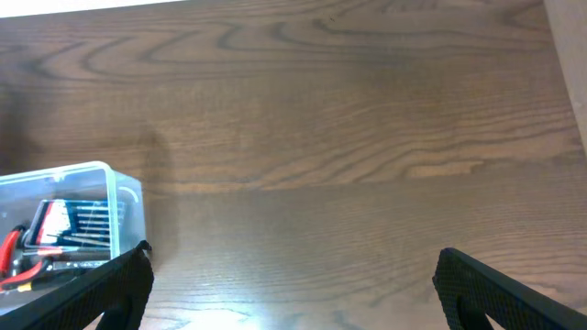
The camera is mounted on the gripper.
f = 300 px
Q1. For the spot at pixel 206,154 and the container at 124,198, whose distance to the camera is larger?
1: the container at 124,198
2: the spot at pixel 206,154
A1. 2

Q2. need distance the container at 124,198 to the spot at pixel 49,224
1: 311 mm
2: 159 mm
3: 82 mm
A2. 2

Q3. Going by depth from the camera, is the spot at pixel 336,209 the nearer one relative to the spot at pixel 121,194?
1: No
2: Yes
A3. 1

